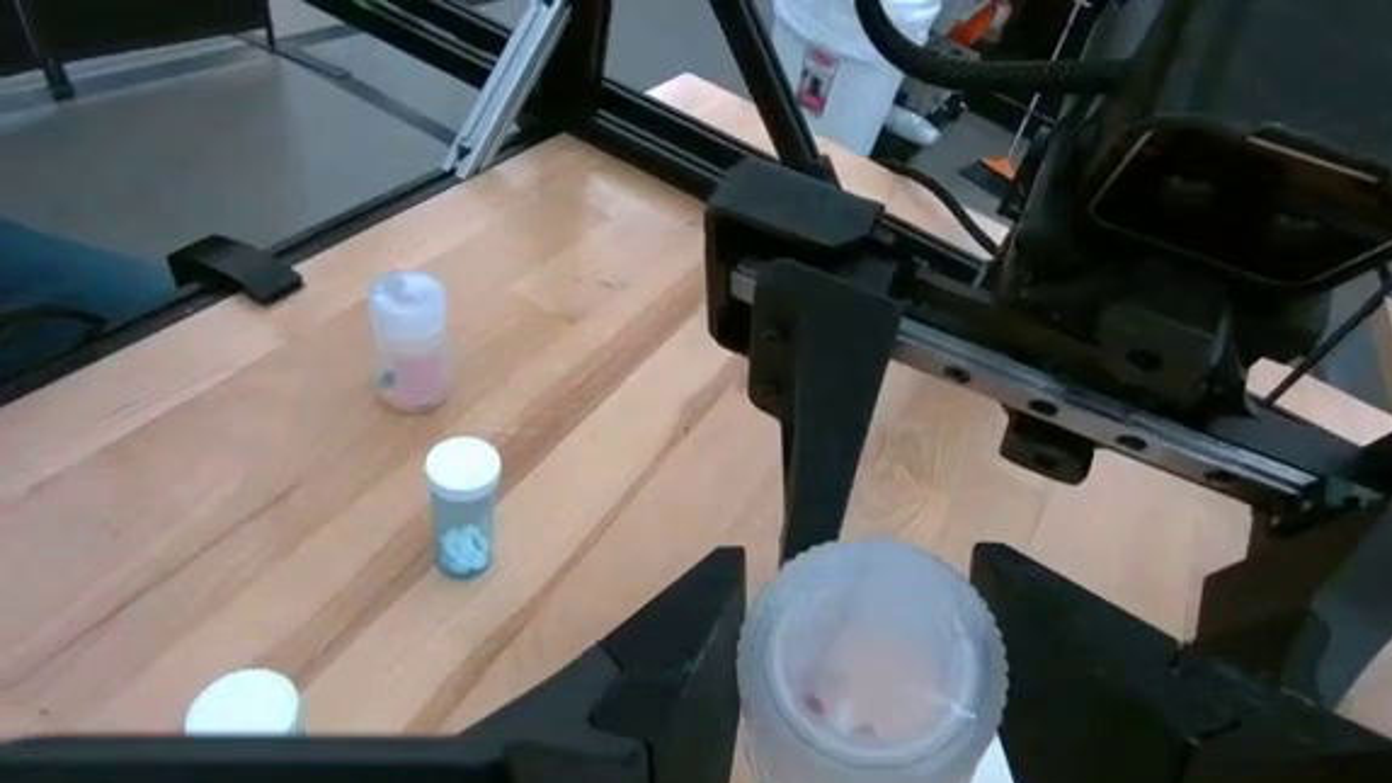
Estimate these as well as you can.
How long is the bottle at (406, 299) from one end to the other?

6.6 cm

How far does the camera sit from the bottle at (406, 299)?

33.9 cm

